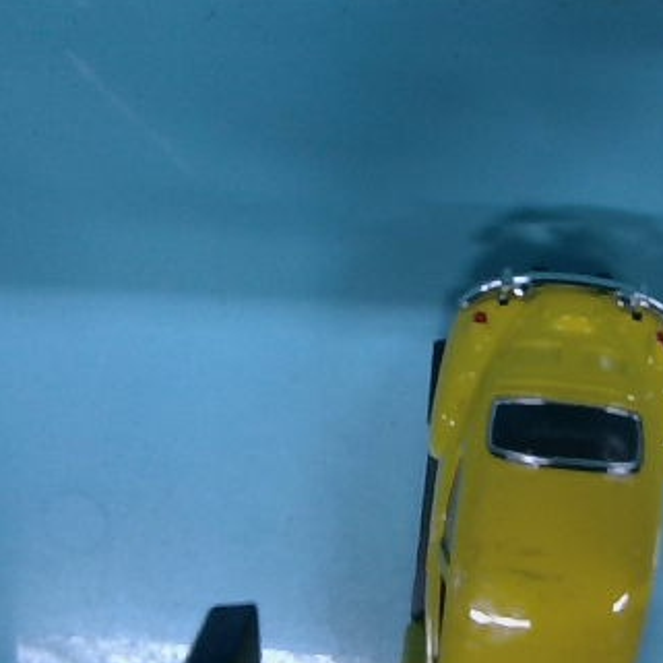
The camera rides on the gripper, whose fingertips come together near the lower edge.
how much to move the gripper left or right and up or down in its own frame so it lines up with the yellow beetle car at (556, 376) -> Right by 1.0cm, then up by 4.3cm.
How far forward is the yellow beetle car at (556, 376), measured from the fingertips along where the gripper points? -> About 0.8cm.
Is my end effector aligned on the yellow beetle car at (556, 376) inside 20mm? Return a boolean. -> False
